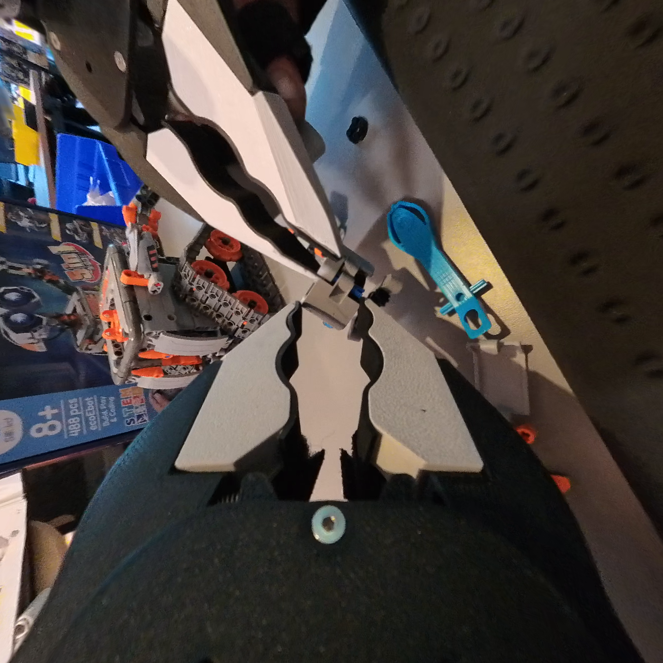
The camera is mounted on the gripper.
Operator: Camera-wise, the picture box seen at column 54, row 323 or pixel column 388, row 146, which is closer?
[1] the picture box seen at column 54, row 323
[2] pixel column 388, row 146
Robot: 2
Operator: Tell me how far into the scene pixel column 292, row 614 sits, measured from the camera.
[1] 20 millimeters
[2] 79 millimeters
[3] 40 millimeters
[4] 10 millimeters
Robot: 3
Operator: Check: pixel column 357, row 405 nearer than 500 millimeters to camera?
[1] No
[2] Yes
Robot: 2
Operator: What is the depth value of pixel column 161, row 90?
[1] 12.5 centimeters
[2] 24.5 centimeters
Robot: 1
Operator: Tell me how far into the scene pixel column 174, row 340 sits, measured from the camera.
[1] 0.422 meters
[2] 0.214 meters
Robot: 2
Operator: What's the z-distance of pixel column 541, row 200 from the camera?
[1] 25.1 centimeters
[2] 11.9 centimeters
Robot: 2
